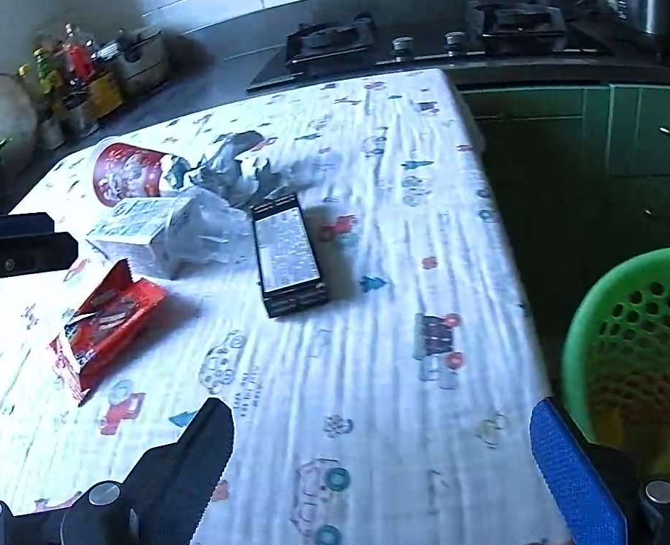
**Question:** The red cup at 126,173 vs the orange snack wrapper at 108,325, which is nearer the lens?
**Answer:** the orange snack wrapper

**Question:** the cartoon-print cloth at 351,525 or the white label at 289,253 nearer to camera
**Answer:** the cartoon-print cloth

**Question:** Camera distance of the gas hob at 431,38?
**Answer:** about 0.892 m

**Question:** I want to know how far the surface at 572,38 is from the camera.
**Answer:** about 0.782 m

**Question:** The gas hob at 431,38 and the red cup at 126,173: distance?
**Answer:** about 0.757 m

**Question:** in the picture how much farther away the surface at 162,100 is than the surface at 456,336
**Answer:** about 0.732 m

**Question:** By how much does the camera's distance to the surface at 64,471 exceed its distance to the surface at 166,457?
**Answer:** about 0.148 m

**Question:** The surface at 498,464 vs the surface at 669,144, which is nearer the lens?
**Answer:** the surface at 498,464

